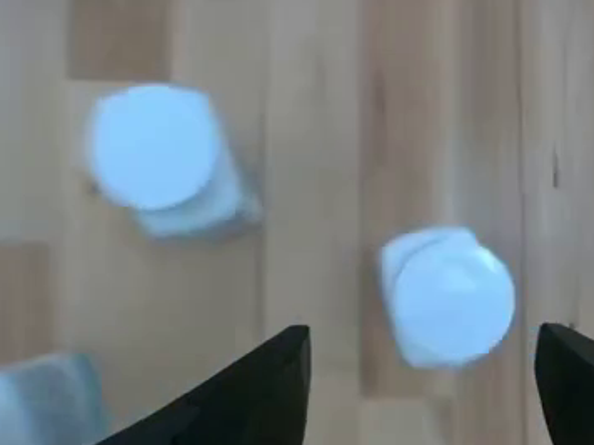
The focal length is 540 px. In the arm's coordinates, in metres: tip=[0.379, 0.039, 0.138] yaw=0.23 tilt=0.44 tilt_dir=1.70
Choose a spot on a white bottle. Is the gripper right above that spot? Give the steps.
White bottle: pixel (444, 277)
Spot straight below the gripper: (401, 332)
Offset right in the picture ≈ 0.014 m
Offset up in the picture ≈ 0.017 m
Picture right, in the arm's axes = (cos(yaw), sin(yaw)) = (cos(0.23), sin(0.23)) = (0.974, 0.228)
Picture up, in the arm's axes = (-sin(yaw), cos(yaw)) = (-0.228, 0.974)
Move = offset right × picture right + offset up × picture up = 0.014 × (0.974, 0.228) + 0.017 × (-0.228, 0.974) = (0.010, 0.020) m
Target = tip + move = (0.379, 0.039) + (0.010, 0.020) = (0.389, 0.059) m
Length of the move = √(0.010² + 0.020²) = 0.022 m
Lined up (within 0.02 m)? 0.022 ≥ 0.02, so no
